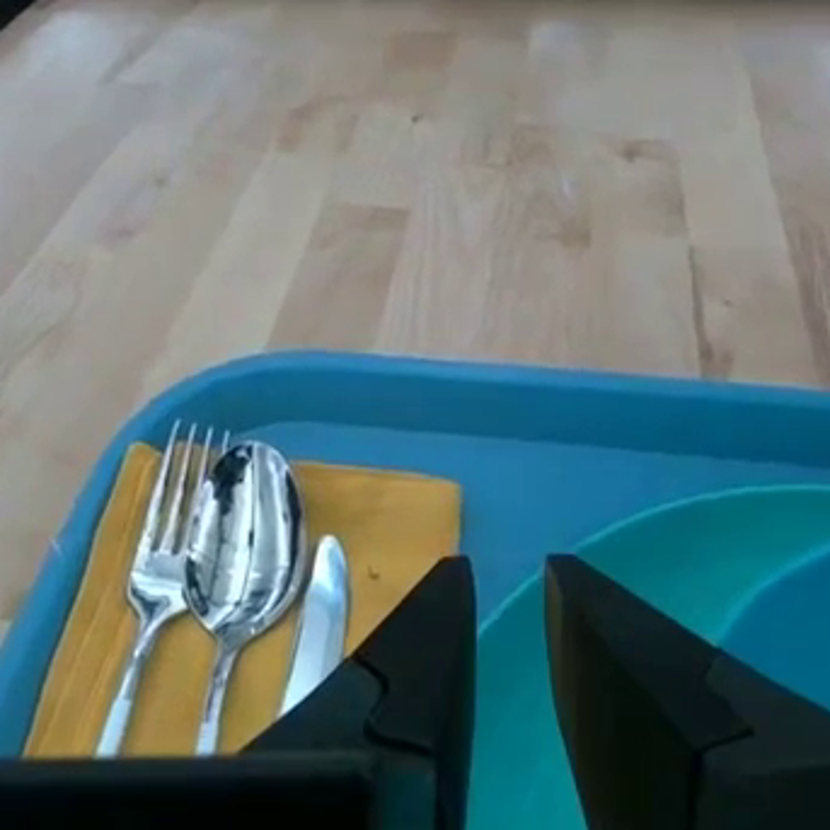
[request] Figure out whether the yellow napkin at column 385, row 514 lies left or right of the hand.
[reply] left
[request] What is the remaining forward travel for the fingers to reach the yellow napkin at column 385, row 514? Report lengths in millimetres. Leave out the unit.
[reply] 150
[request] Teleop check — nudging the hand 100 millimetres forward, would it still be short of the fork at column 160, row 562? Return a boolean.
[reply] true
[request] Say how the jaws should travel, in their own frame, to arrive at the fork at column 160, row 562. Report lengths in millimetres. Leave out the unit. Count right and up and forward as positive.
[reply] (-99, -70, 133)
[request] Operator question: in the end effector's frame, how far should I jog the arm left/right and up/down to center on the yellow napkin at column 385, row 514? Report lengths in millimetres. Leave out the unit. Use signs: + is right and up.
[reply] (-25, -60)
